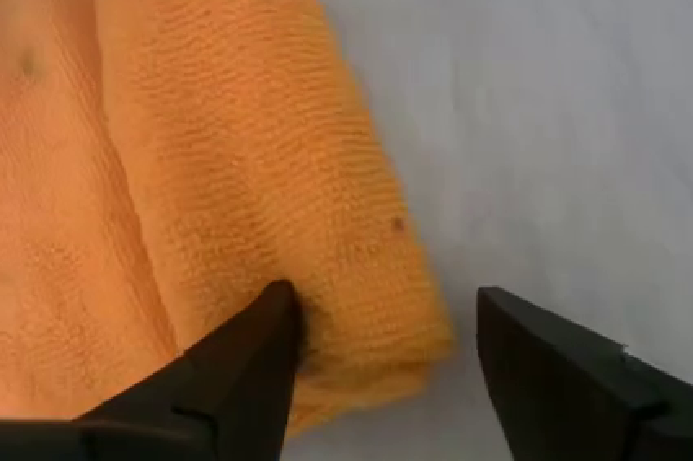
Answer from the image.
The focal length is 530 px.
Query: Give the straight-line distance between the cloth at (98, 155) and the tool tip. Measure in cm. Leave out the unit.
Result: 7.9
